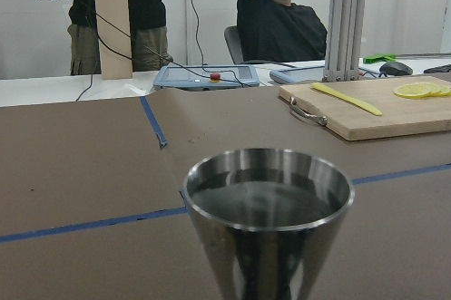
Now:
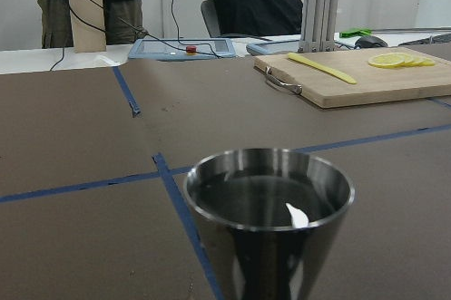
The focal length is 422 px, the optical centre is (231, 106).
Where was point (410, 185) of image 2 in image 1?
[440, 224]
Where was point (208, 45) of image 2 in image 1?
[231, 72]
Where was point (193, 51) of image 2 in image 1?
[217, 78]
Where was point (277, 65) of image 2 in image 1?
[301, 95]
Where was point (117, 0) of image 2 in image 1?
[143, 28]
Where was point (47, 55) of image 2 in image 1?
[76, 83]
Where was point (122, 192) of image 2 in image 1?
[150, 228]
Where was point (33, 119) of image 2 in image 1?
[64, 151]
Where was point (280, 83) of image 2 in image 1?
[305, 114]
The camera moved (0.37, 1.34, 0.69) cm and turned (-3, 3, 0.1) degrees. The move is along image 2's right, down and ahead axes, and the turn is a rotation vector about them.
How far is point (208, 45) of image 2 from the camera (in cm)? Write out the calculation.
Match in image 1: (231, 72)
Lens distortion: small
Corrected for the turn = (231, 72) rotated by (3, -3, -0.1) degrees = (209, 50)
Disparity in y = 50 - 45 = 5 px, too small to triangulate
Depth ~ 126.2 cm
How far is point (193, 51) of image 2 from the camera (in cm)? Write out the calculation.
Match in image 1: (217, 78)
Lens distortion: small
Corrected for the turn = (217, 78) rotated by (3, -3, -0.1) degrees = (195, 56)
Disparity in y = 56 - 51 = 5 px, too small to triangulate
Depth ~ 114.3 cm
